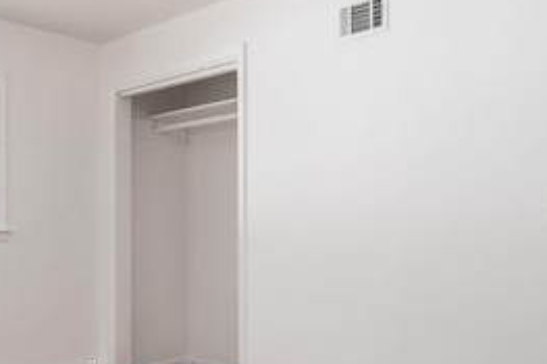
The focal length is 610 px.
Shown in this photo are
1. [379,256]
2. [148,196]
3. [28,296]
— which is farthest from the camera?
[148,196]

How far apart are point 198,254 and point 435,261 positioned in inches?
111

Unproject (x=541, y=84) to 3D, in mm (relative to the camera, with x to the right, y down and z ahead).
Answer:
(1160, -412, 2660)

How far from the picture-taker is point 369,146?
127 inches

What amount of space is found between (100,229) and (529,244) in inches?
132

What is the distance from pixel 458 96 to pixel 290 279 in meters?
1.40

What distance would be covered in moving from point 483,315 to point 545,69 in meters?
1.12

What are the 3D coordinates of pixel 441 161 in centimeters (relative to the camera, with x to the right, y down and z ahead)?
(81, -9, 294)

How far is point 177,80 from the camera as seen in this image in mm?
4343

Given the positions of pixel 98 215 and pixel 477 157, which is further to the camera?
pixel 98 215

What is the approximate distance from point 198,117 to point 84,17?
1.15 m

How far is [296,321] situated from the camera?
3.49 meters

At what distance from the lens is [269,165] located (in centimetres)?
369

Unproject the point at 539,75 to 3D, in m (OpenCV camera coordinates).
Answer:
(1.15, -0.45, 2.67)

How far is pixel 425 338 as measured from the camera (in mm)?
2920

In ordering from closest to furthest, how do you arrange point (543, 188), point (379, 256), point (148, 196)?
point (543, 188) < point (379, 256) < point (148, 196)

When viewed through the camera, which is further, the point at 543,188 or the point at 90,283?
the point at 90,283

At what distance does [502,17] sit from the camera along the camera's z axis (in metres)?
2.81

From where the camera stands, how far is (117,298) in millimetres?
4702

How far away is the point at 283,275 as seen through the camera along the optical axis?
3.57m

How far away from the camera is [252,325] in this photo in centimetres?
371

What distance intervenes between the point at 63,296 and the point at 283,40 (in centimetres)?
257

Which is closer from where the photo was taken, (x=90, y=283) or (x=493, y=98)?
(x=493, y=98)
